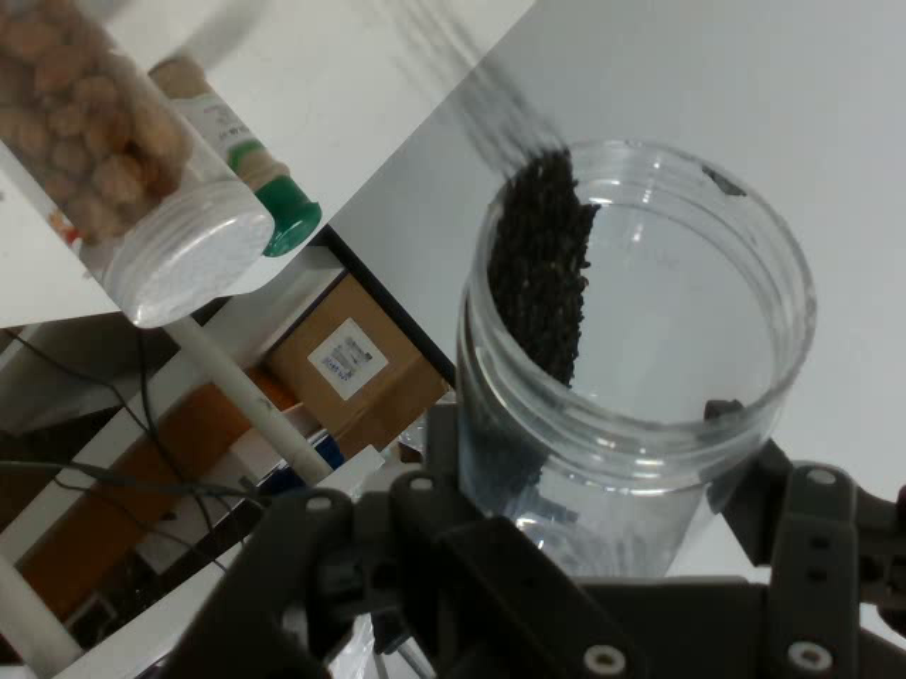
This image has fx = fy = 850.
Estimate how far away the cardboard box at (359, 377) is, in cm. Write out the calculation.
Physical span ≈ 22.8 cm
Endpoints: (308, 320), (404, 427)
Span in pixels = √((404 − 308)² + (427 − 320)²) = 144 px
Depth = focal length × physical span / span in pixels = 850 × 22.8 / 144 = 134.6 cm
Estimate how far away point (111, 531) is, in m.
1.300
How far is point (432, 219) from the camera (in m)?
1.083
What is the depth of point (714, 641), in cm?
10.5
